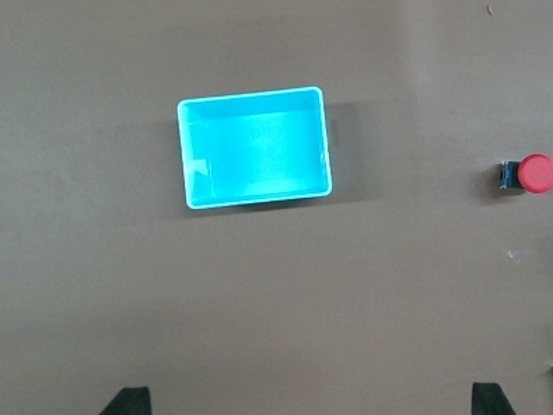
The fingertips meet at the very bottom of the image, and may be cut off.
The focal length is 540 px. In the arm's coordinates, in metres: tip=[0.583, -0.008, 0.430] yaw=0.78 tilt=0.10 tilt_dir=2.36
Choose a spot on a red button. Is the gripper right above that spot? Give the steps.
Red button: at (538, 173)
Spot straight below the gripper: (341, 253)
Gap right in the image ≈ 0.194 m
Gap up in the image ≈ 0.082 m
Image right, in the arm's axes = (cos(yaw), sin(yaw)) = (cos(0.78), sin(0.78)) = (0.711, 0.703)
Image up, in the arm's axes = (-sin(yaw), cos(yaw)) = (-0.703, 0.711)
Move = gap right * image right + gap up * image up = 0.194 * (0.711, 0.703) + 0.082 * (-0.703, 0.711) = (0.080, 0.195) m
Target = tip + move = (0.583, -0.008) + (0.080, 0.195) = (0.663, 0.187) m
Distance to move = sqrt(0.080^2 + 0.195^2) = 0.211 m
Lined up (within 0.02 m)? 0.211 >= 0.02, so no
